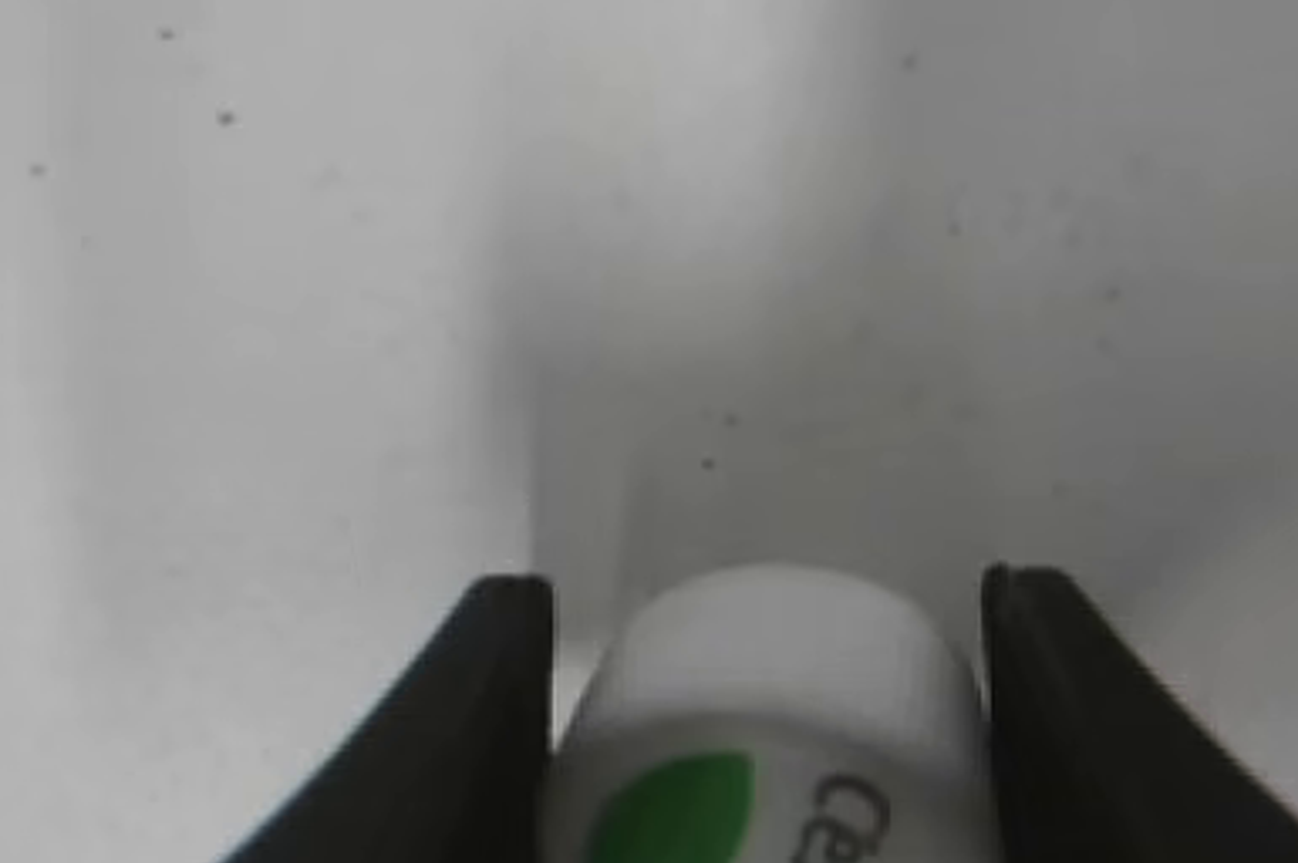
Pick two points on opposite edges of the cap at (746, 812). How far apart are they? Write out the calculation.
Real size ≈ 2.8 cm
Opposite edges: (544, 812), (992, 812)
Size in pixels = 992 - 544 = 448 px
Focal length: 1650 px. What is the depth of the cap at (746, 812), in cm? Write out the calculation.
Depth = focal length * real size / size in pixels = 1650 * 2.8 / 448 = 10.3 cm
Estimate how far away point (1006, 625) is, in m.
0.11
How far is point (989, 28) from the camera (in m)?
0.11
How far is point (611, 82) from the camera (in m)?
0.12
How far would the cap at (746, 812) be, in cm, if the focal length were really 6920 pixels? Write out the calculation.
Depth = focal length * real size / size in pixels = 6920 * 2.8 / 448 = 43.2 cm
